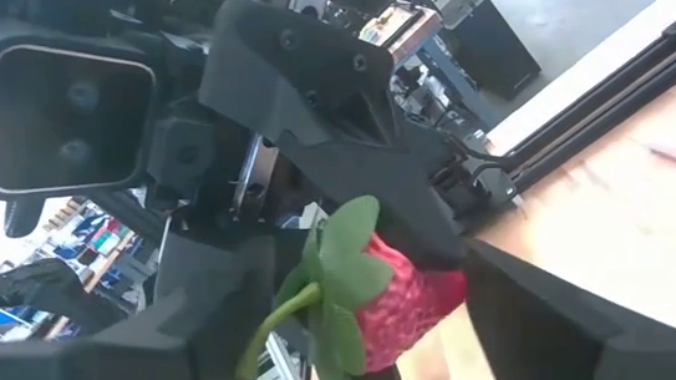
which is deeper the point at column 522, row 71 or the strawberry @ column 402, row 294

the point at column 522, row 71

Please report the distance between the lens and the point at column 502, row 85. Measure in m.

2.216 m

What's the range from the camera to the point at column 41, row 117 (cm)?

11.4 cm

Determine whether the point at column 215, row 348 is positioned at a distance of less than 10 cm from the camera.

yes

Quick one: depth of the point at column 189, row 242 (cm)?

13.9 cm

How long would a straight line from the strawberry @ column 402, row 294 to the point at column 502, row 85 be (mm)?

2382 mm

